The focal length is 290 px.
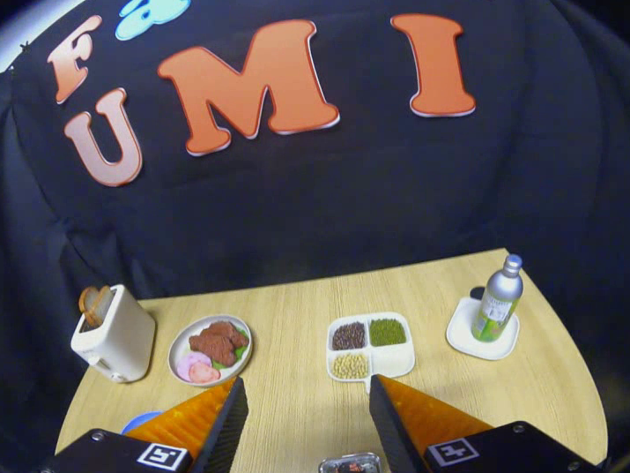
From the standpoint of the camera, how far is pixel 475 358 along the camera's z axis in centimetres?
40.5

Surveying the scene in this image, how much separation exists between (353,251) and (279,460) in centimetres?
58.1

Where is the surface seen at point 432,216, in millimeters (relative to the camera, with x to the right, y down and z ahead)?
(285, -60, 665)

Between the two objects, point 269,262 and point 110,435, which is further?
point 269,262

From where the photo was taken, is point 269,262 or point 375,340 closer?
point 375,340

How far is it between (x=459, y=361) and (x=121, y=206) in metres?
0.97

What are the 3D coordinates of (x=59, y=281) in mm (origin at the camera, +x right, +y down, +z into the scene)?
(-929, 157, 731)

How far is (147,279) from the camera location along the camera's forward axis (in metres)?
0.92

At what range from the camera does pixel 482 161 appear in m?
0.56

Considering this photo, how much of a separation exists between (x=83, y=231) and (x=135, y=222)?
0.29 m

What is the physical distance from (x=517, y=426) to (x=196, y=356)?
0.61 m

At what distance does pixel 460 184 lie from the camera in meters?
0.60

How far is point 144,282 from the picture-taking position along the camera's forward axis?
3.032ft

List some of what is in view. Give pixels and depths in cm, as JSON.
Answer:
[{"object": "wooden table", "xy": [282, 429], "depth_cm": 36.6}, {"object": "white toaster", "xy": [116, 334], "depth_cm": 46.8}, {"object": "bottle", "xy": [499, 298], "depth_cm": 36.6}, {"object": "white coaster", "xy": [483, 348], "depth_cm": 41.8}]

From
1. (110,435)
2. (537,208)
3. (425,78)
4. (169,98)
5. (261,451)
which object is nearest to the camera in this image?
(110,435)

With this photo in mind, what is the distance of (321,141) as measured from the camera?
0.58 metres

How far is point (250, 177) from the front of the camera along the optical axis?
65.2 cm

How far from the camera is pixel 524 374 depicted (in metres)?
0.34
